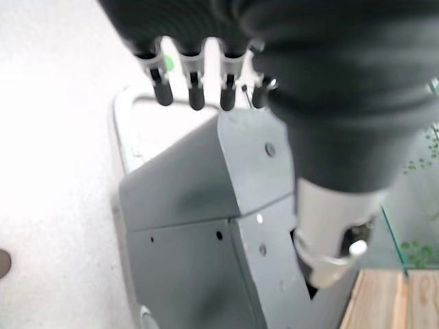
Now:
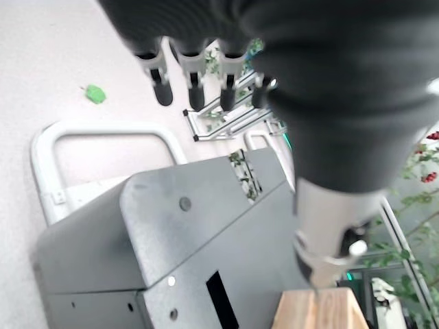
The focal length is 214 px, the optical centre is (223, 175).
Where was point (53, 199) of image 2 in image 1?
[132, 150]
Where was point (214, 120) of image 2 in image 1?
hidden
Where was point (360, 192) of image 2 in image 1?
on the gripper
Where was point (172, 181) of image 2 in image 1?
[258, 124]
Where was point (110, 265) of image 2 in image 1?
[199, 196]
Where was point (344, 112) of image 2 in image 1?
on the gripper
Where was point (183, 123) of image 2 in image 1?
[243, 99]
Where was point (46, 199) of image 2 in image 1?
[126, 150]
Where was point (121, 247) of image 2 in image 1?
[214, 176]
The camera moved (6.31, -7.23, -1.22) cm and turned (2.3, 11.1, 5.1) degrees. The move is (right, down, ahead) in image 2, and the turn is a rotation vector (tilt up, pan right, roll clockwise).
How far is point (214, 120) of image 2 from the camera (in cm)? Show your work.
Match in image 1: hidden, so can't triangulate
Depth by eye ≈ 132.9 cm
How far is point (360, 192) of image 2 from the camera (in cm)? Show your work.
Match in image 1: it moves with the camera, so can't triangulate
Depth by eye ≈ 7.1 cm
